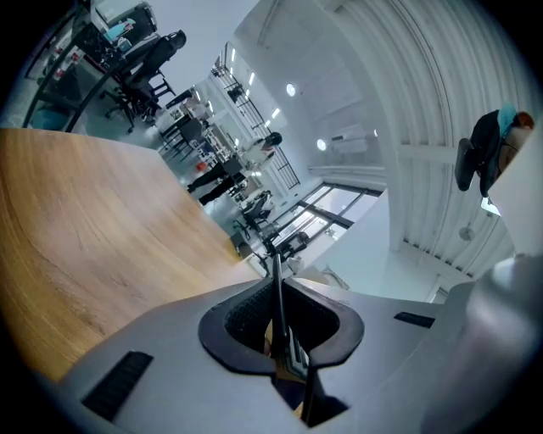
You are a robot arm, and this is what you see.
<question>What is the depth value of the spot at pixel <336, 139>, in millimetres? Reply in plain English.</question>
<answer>The camera is separated from the spot at pixel <336, 139> by 4148 millimetres.</answer>
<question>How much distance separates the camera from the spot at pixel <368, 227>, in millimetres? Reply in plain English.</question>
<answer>Along the camera's viewing axis, the spot at pixel <368, 227> is 2799 millimetres out.</answer>
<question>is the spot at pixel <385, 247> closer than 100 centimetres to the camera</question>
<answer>nope</answer>
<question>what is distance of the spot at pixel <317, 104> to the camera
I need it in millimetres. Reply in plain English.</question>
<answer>The spot at pixel <317, 104> has a depth from the camera of 4378 millimetres.</answer>
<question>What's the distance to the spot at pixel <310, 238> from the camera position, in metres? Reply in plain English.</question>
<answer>The range from the camera to the spot at pixel <310, 238> is 4.049 metres.</answer>
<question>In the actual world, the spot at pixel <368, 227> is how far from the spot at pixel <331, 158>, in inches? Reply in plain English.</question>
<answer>Between the spot at pixel <368, 227> and the spot at pixel <331, 158>, the distance is 168.2 inches.</answer>
